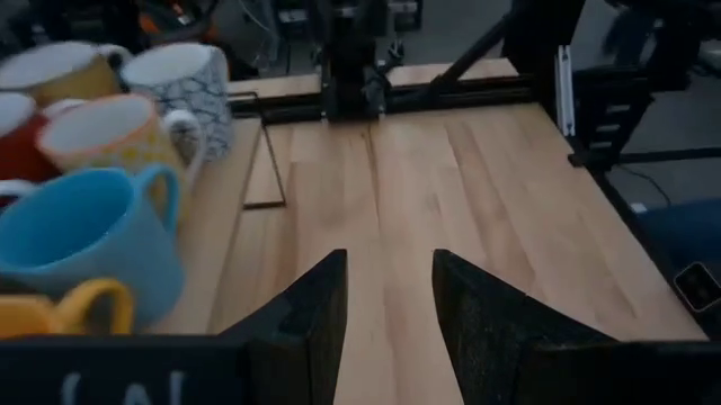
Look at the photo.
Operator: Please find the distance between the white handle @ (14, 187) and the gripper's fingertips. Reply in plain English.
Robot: The straight-line distance between the gripper tips and the white handle @ (14, 187) is 28 centimetres.
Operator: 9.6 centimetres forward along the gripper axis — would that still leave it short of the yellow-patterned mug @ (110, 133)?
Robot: yes
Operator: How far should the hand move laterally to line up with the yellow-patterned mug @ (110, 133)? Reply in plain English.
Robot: Relative to the jaws, the side-to-side position of the yellow-patterned mug @ (110, 133) is 20 centimetres to the left.
